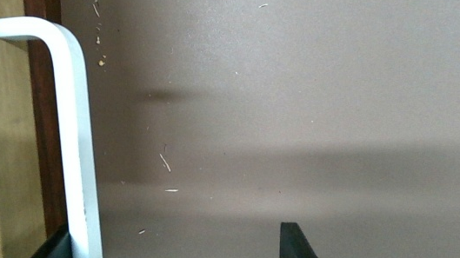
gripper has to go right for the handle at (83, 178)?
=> No.
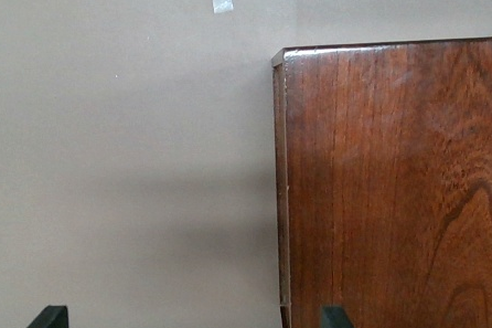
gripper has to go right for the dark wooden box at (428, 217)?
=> Yes.
